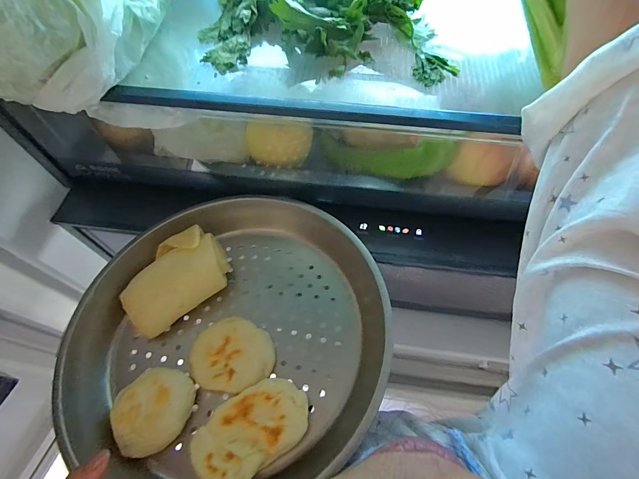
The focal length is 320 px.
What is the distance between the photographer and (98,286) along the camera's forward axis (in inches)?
14.20

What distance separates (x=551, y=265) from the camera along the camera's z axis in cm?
20.8

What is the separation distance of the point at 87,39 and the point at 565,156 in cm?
40.2

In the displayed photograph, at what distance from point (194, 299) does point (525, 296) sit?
31.3cm

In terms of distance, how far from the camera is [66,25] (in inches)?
10.31

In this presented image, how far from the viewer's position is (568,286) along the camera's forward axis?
19.9 centimetres

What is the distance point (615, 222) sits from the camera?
18.6cm

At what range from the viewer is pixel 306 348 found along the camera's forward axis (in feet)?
1.148

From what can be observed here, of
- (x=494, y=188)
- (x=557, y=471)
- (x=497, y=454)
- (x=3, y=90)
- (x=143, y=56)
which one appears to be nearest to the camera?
(x=557, y=471)

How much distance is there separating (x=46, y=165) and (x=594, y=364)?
0.602 metres

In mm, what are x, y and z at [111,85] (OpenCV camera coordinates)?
(-199, -147, 308)

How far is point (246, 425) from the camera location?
29.6 cm

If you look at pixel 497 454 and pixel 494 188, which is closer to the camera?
pixel 497 454

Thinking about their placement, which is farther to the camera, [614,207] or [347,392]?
[347,392]

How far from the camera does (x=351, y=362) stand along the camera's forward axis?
13.16 inches

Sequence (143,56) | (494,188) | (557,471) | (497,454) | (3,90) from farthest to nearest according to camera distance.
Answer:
1. (494,188)
2. (143,56)
3. (3,90)
4. (497,454)
5. (557,471)

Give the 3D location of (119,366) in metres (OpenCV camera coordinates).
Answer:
(-0.217, 0.138, 0.350)

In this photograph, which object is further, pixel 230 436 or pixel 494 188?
pixel 494 188

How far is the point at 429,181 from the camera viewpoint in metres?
0.431

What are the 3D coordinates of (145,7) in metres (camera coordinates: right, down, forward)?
(-0.171, -0.228, 0.315)

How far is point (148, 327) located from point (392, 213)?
33.4 centimetres

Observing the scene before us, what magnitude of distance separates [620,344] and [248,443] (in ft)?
0.923

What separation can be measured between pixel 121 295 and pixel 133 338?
0.051m
